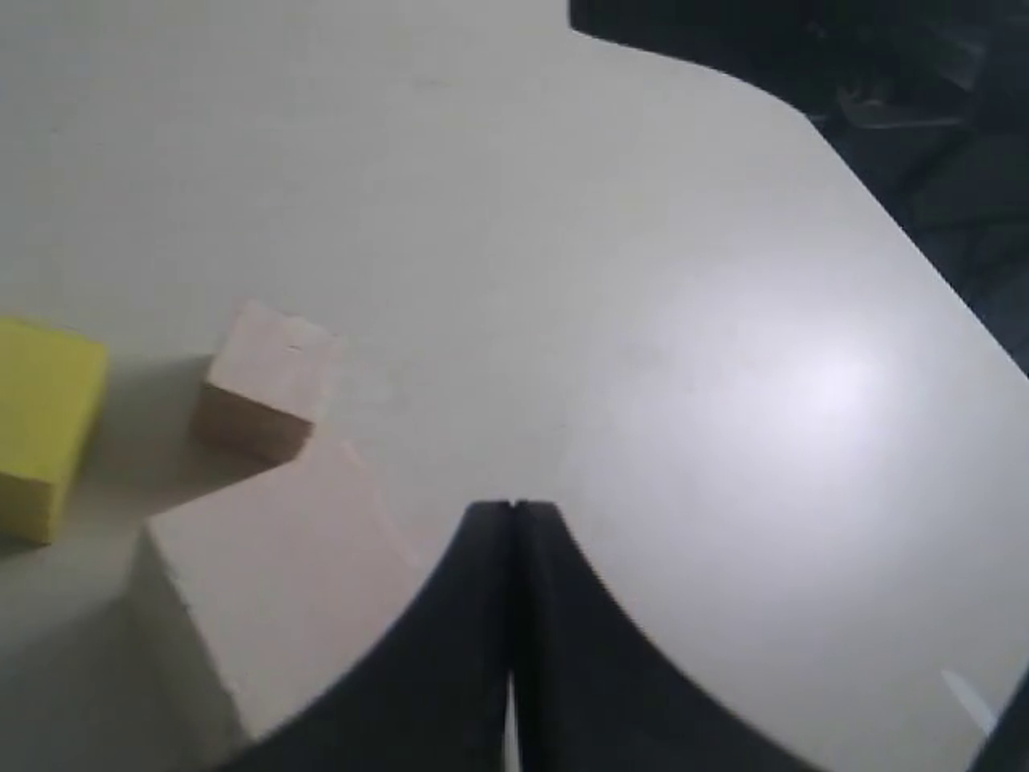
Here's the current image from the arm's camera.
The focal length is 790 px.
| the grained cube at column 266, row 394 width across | 0.051 metres. |
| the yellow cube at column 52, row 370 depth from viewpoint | 0.294 metres. |
